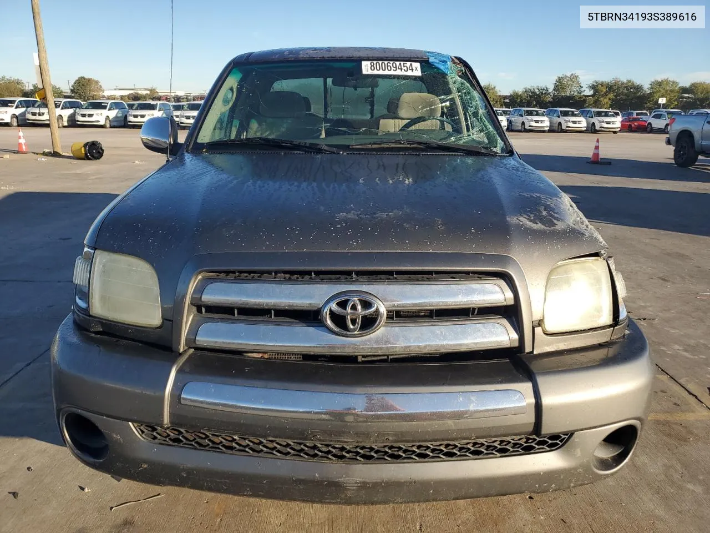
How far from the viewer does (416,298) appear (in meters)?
1.73

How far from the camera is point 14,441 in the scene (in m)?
2.66

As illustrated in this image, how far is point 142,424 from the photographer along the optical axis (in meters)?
1.75

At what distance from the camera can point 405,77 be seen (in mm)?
3199

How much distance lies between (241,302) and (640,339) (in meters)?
1.41

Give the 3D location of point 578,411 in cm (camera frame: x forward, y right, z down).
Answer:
(172, 69, 45)

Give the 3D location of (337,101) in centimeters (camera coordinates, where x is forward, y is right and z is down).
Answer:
(311, -10, -92)

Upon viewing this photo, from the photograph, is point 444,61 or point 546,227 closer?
point 546,227

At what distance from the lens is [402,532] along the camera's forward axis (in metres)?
2.14

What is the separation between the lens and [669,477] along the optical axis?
97.7 inches

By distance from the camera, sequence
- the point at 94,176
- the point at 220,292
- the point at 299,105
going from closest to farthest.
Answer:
the point at 220,292 < the point at 299,105 < the point at 94,176

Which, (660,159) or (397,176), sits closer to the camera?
(397,176)

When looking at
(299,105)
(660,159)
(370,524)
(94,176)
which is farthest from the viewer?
(660,159)

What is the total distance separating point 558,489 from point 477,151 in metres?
1.63

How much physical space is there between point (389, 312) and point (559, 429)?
64 centimetres

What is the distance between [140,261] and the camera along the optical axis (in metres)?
1.86

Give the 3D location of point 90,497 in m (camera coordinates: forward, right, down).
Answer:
(2.31, -1.10, 0.96)

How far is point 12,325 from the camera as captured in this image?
3963 millimetres

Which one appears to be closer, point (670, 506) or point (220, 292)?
point (220, 292)

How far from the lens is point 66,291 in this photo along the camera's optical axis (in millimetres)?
4656

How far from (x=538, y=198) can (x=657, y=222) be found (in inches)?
270

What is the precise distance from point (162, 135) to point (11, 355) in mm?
1725

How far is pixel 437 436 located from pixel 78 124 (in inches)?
1319
